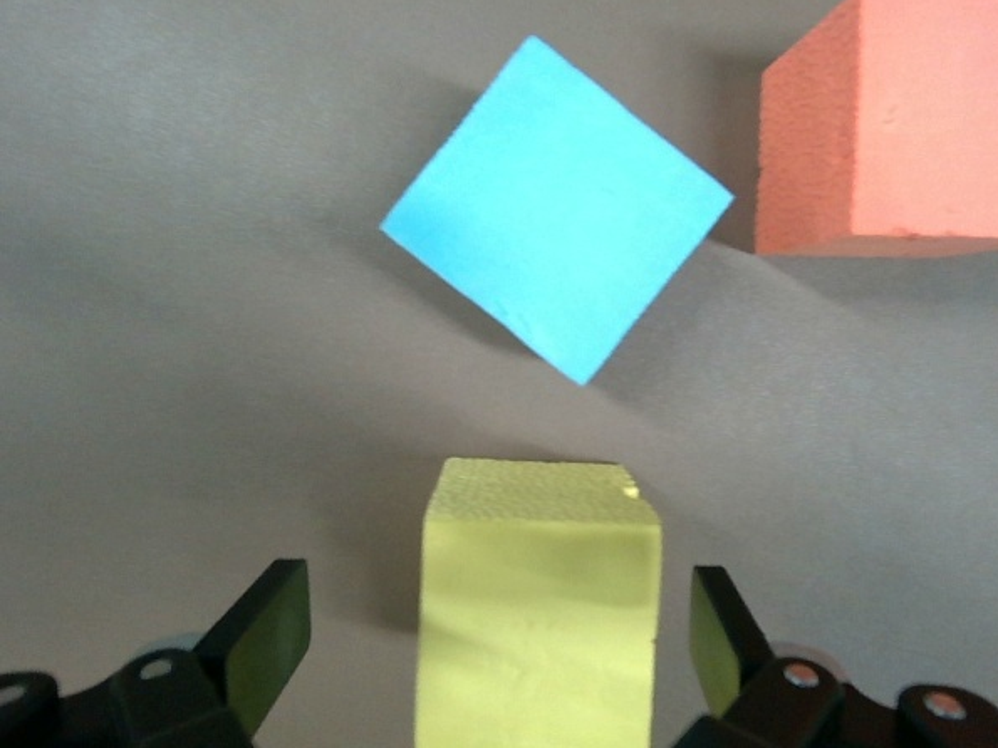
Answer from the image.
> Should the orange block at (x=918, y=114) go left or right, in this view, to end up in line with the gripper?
left
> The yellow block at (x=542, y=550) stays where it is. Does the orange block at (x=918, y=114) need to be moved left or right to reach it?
left
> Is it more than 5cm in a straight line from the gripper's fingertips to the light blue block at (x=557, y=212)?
yes
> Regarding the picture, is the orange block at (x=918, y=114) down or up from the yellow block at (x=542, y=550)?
up
